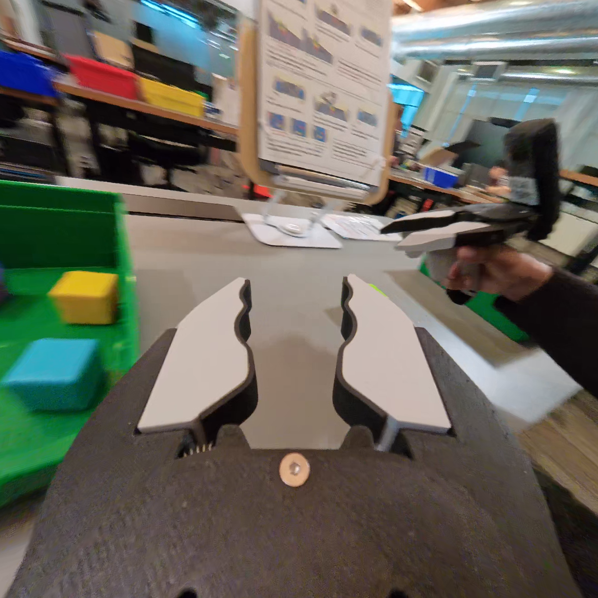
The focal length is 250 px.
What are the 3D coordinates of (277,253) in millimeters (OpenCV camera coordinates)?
(-45, -94, 525)

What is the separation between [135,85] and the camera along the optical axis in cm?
133.5

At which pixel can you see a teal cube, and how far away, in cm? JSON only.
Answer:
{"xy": [51, 372], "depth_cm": 18.2}

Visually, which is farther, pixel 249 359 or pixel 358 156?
pixel 358 156

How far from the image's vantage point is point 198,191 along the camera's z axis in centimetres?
273.3

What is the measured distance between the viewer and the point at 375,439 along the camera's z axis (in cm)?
6.8

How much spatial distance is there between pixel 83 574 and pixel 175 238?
49.4 centimetres

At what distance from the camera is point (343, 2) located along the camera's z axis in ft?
1.488

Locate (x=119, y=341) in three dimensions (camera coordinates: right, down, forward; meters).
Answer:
(-0.189, 0.045, 0.263)

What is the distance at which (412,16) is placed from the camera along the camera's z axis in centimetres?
498.5

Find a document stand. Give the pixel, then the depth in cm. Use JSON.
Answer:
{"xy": [320, 97], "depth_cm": 45.8}

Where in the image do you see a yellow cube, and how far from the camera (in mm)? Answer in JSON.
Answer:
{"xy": [84, 296], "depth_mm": 247}

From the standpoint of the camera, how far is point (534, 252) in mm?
4585

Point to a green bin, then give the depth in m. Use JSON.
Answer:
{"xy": [58, 239], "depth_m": 0.307}

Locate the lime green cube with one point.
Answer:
(377,289)

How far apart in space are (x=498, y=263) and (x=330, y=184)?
1.087ft

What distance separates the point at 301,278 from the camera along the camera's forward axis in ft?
1.537

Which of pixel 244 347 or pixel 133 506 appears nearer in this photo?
pixel 133 506

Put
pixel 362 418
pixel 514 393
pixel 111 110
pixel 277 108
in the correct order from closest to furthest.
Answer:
pixel 362 418, pixel 514 393, pixel 277 108, pixel 111 110

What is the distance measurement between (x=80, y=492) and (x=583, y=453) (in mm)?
1999

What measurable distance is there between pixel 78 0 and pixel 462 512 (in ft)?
23.433

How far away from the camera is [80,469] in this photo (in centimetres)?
5.4

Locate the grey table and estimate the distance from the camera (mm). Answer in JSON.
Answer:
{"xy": [291, 258], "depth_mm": 522}
